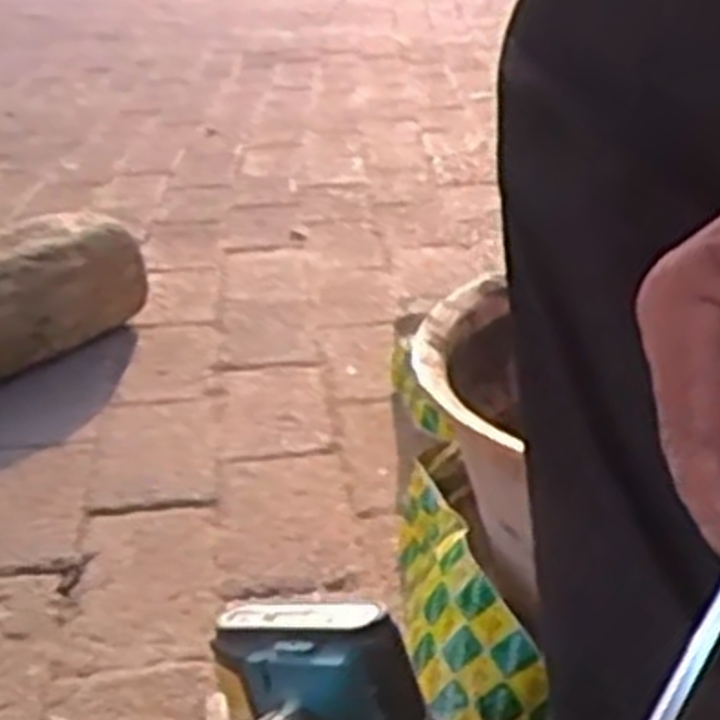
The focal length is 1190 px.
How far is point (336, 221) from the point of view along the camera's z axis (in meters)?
1.55

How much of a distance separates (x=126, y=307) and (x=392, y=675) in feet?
2.36

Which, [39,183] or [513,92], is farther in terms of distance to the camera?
[39,183]

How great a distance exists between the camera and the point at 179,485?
3.009 feet

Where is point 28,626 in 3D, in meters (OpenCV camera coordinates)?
(-0.212, 0.170, 0.747)

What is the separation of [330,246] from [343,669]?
972 millimetres

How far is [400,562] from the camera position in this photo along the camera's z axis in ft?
2.59

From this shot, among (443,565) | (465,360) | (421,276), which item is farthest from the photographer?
(421,276)

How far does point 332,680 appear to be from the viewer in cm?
54.0

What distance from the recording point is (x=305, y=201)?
1.65 meters

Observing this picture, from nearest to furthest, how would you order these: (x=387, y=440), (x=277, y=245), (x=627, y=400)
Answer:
(x=627, y=400) < (x=387, y=440) < (x=277, y=245)

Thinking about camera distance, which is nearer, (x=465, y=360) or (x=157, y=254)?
(x=465, y=360)

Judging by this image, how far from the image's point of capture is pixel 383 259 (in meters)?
1.44

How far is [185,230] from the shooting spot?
61.11 inches

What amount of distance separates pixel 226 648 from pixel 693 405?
32.7 centimetres

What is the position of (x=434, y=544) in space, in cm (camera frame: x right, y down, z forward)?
(4.8, 11.7, 75.3)

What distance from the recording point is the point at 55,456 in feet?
3.14

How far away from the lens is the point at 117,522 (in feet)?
2.86

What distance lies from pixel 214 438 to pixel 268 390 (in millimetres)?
103

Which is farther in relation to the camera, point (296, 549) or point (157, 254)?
point (157, 254)

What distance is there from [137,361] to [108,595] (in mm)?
391

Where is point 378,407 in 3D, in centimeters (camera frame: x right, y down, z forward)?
(1.6, 4.1, 102.5)

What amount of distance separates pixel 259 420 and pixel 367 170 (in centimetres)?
85.8
